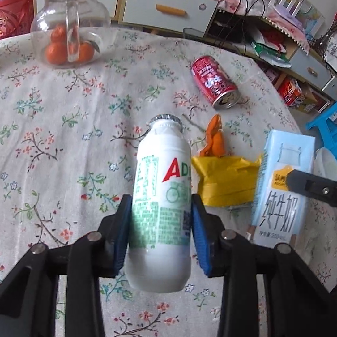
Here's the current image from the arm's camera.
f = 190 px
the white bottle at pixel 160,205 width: 1.3 in
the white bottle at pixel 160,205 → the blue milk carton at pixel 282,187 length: 4.3 in
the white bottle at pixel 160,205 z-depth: 3.8 in
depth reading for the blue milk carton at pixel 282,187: 5.3 in
